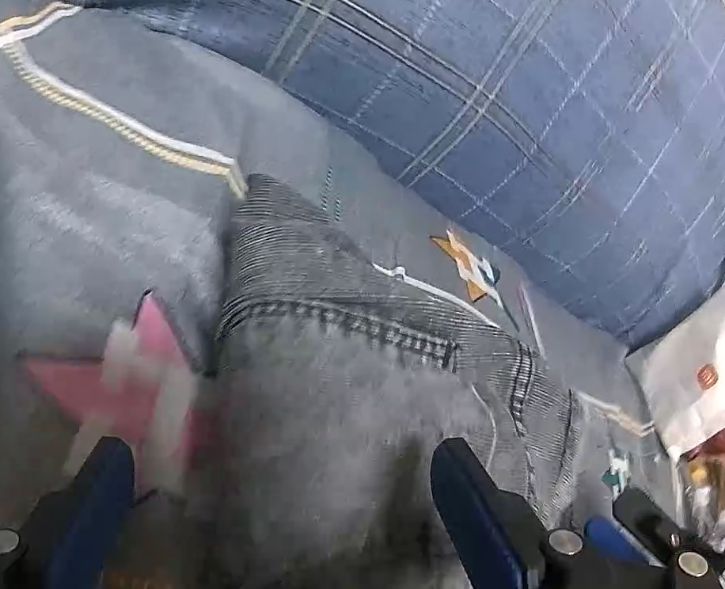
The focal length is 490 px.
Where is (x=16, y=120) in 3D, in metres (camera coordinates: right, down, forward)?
(-0.166, -0.090, 0.184)

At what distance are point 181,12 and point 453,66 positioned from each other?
0.713ft

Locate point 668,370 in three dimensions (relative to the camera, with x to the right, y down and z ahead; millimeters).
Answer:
(483, 110, 641)

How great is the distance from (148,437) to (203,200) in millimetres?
130

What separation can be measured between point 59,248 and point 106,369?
58 millimetres

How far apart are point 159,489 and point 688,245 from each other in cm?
68.6

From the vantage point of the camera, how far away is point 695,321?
0.639 meters

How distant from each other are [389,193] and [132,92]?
210 mm

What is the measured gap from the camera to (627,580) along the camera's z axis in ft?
0.234

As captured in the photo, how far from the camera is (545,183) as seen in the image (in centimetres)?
45.2

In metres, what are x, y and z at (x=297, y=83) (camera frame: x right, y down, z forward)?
(-0.047, -0.169, 0.359)

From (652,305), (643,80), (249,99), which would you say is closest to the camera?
(249,99)

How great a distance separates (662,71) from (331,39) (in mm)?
339

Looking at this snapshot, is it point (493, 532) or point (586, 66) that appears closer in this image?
point (493, 532)

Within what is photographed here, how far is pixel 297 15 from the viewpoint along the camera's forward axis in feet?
1.049

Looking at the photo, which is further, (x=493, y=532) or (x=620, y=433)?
(x=620, y=433)

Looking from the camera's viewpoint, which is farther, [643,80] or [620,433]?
[620,433]

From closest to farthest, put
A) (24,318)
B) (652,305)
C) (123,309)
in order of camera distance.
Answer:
(24,318) < (123,309) < (652,305)

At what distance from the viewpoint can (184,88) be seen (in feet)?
0.909

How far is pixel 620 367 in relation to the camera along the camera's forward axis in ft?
1.994

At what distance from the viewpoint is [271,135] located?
0.999 feet

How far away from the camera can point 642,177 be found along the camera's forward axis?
466 millimetres

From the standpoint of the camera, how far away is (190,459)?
172 millimetres
